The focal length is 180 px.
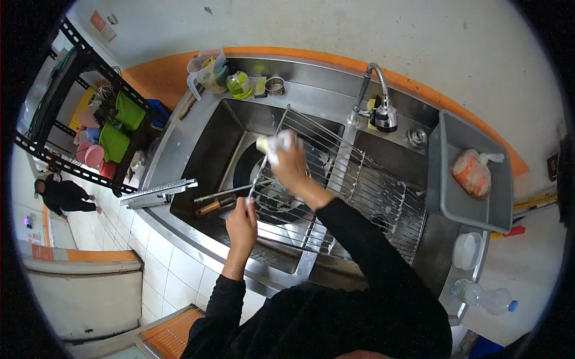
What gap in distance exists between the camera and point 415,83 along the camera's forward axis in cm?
42.8

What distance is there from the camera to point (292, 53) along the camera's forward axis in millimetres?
519

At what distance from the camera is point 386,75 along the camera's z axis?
46.2 cm

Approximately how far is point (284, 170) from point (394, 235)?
540 mm

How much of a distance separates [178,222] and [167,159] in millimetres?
276

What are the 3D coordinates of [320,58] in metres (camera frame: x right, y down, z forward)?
(0.094, -0.402, 0.499)

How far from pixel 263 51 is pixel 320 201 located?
547 mm

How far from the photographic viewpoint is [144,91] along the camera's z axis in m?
1.05

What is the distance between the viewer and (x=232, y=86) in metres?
0.60

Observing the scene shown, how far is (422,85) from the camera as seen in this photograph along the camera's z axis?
1.371 feet

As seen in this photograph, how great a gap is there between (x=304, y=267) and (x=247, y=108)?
0.74 metres

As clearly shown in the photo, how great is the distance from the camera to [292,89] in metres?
0.64

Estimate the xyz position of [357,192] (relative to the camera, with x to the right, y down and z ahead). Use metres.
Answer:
(0.200, 0.036, 0.530)

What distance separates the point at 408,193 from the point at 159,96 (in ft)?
6.06

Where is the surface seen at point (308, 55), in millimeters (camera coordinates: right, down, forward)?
(58, -414, 505)

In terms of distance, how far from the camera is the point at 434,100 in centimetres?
43.9

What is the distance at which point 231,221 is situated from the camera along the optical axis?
381 mm

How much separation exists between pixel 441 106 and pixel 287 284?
76.7 centimetres
